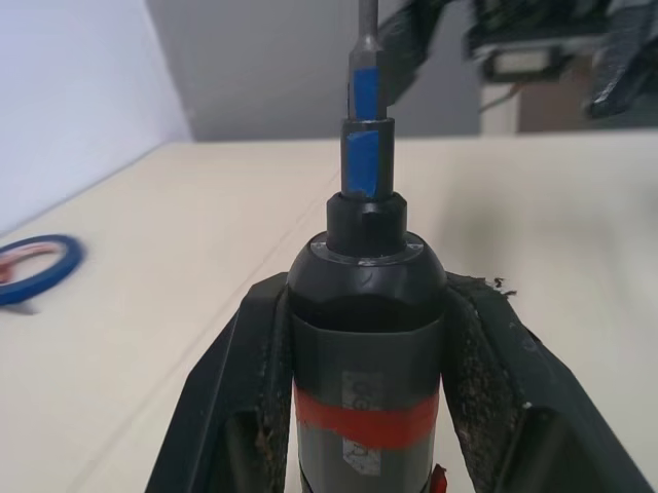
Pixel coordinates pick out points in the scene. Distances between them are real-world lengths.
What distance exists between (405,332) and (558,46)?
0.457 ft

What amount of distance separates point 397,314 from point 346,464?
3.6 centimetres

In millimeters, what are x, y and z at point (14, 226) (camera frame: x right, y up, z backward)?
(-408, 29, -519)

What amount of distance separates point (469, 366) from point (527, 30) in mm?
143

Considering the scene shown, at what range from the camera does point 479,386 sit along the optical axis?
0.067 metres

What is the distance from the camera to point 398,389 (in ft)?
0.254

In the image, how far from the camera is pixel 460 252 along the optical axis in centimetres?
32.0

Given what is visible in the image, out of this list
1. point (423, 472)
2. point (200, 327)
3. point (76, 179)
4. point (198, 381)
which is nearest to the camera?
point (198, 381)

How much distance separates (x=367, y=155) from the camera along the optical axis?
7.4 cm

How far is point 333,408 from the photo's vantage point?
80 mm

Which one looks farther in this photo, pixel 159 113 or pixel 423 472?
pixel 159 113

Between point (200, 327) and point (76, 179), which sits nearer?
point (200, 327)

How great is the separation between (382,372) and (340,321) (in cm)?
1.3

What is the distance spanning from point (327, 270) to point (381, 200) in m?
0.017

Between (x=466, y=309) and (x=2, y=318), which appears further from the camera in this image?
(x=2, y=318)

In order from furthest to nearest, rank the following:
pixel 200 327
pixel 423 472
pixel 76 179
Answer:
pixel 76 179, pixel 200 327, pixel 423 472

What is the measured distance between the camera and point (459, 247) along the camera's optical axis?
1.073ft

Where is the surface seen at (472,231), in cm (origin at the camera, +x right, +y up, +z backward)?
(12.0, 1.4, -34.2)

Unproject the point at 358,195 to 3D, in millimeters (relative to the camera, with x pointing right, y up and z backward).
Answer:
(5, 10, -77)

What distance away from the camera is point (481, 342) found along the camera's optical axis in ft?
0.219

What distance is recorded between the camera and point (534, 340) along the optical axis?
66 mm

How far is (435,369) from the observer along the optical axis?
0.264 ft

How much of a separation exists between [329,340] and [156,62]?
2.568 feet
